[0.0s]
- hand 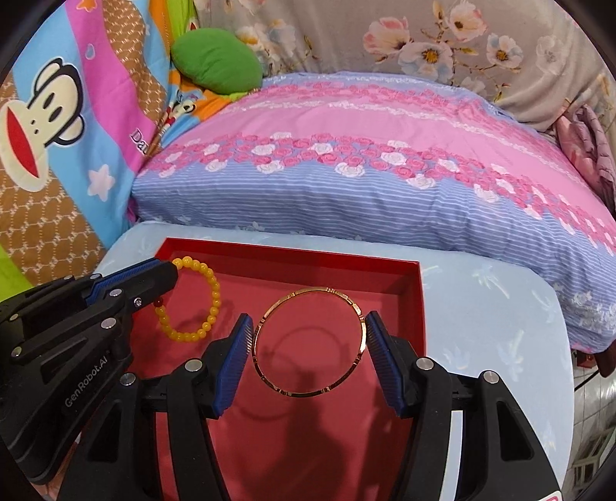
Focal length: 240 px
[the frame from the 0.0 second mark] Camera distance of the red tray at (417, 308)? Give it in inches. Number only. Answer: 6.1
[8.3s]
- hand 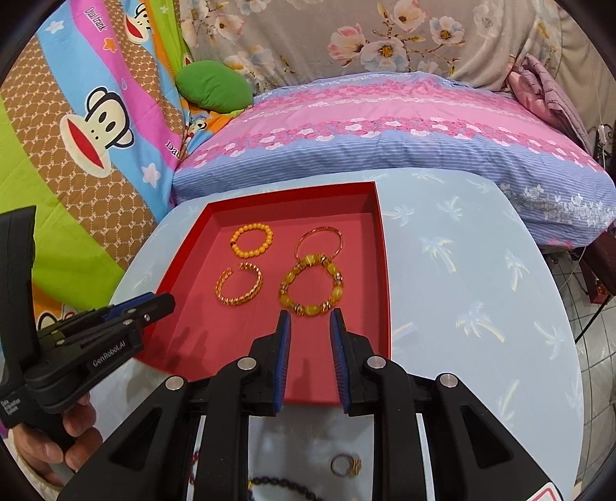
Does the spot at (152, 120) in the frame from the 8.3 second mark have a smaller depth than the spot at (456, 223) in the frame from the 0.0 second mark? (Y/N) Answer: N
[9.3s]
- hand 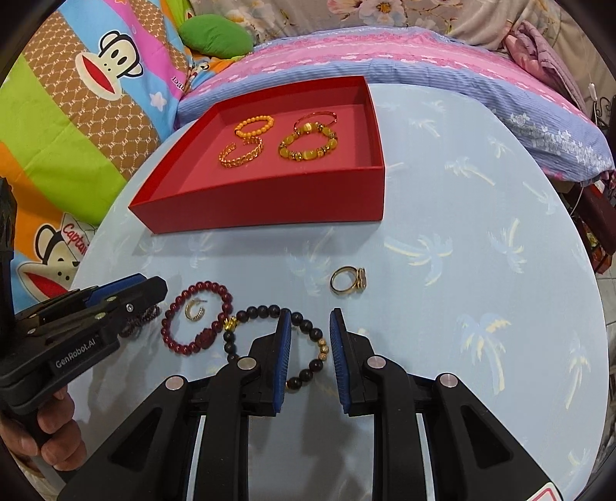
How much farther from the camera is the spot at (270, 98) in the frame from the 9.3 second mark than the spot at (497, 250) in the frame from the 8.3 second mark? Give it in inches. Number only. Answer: 3.3
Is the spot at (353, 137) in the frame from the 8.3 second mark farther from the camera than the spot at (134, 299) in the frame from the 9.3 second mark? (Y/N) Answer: Y
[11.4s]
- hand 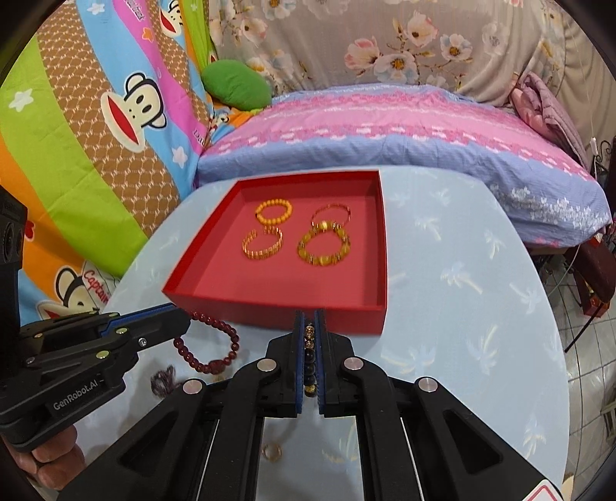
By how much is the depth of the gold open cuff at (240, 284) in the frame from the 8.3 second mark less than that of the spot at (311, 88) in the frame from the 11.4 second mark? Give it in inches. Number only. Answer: 29.3
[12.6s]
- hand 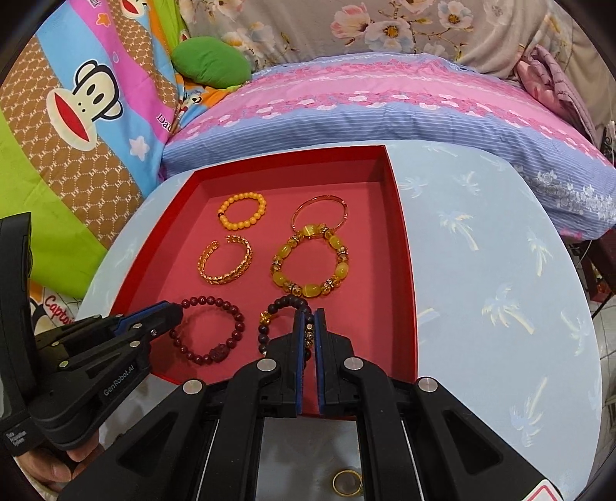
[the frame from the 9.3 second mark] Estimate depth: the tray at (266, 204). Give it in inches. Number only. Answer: 6.7
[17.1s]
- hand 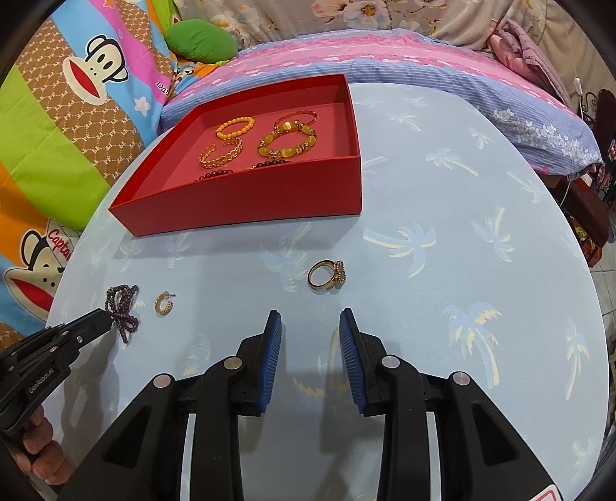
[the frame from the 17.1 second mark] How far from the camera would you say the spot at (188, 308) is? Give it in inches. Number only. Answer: 6.2
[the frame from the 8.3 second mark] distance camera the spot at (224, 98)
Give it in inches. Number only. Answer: 28.8
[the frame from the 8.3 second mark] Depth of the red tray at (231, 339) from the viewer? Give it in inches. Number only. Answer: 9.0
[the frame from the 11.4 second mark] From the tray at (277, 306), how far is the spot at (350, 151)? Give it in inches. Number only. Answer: 15.8
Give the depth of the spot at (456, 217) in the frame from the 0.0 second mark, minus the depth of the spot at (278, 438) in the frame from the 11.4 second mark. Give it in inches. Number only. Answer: 3.0
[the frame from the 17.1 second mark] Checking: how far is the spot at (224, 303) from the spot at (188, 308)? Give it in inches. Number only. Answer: 1.3
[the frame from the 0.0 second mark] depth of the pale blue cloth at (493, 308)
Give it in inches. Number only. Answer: 7.2
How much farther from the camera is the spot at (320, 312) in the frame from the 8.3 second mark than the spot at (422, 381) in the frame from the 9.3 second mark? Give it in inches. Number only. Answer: 6.2
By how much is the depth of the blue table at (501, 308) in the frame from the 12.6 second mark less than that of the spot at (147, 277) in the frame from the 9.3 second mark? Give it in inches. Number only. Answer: 2.3
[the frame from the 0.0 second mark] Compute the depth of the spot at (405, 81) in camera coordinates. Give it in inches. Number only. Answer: 25.3
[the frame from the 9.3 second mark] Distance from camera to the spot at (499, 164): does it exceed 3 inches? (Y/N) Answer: Y
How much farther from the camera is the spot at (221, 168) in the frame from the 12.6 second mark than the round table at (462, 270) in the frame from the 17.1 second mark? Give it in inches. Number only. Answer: 5.4
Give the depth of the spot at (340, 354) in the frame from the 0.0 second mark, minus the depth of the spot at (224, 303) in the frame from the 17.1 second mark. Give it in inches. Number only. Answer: 1.0
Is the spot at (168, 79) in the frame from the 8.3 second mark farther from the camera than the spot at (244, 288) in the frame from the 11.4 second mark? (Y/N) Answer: Y
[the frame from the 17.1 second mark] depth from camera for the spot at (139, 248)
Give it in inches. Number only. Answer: 8.1
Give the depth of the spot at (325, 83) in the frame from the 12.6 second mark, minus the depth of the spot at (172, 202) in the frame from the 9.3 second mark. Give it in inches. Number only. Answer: 13.1
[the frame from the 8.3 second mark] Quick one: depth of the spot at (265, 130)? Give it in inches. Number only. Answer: 21.8
